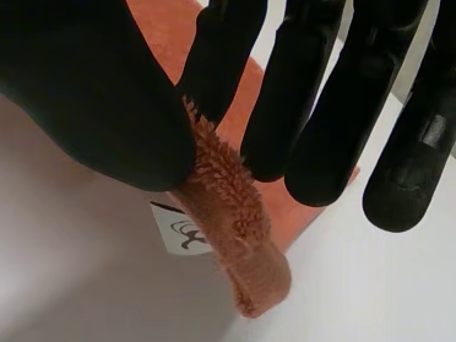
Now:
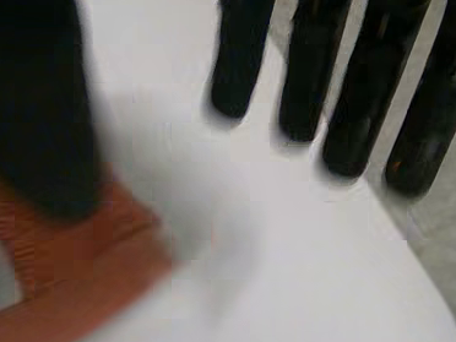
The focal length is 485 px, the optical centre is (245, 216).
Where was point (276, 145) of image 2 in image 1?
hidden
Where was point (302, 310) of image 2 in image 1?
[414, 257]
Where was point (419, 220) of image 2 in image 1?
out of view
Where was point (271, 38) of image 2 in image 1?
hidden
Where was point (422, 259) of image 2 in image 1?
out of view
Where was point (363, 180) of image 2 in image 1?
out of view
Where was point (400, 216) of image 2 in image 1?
out of view
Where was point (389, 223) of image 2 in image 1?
out of view
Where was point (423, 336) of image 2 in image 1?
out of view
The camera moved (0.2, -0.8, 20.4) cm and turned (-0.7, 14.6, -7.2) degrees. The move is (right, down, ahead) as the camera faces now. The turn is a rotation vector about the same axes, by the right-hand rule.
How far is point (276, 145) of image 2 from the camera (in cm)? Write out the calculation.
In image 1: hidden, so can't triangulate
Depth by eye ≈ 36.7 cm
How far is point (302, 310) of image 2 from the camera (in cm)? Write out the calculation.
In image 1: (414, 257)
Lens distortion: small
Without the rotation = (414, 257) rotated by (0.7, -14.6, 7.2) degrees = (279, 261)
Disparity in y = 261 - 310 = -49 px
Pixels from centre = 261 - 216 = 45 px
Depth = (focal length × move down - pixels from centre × move ahead) / disparity = (485 × (-0.8) - 45 × 20.4) / (-49) = (-388 - 918) / (-49) = -1306 / (-49) = 26.7 cm
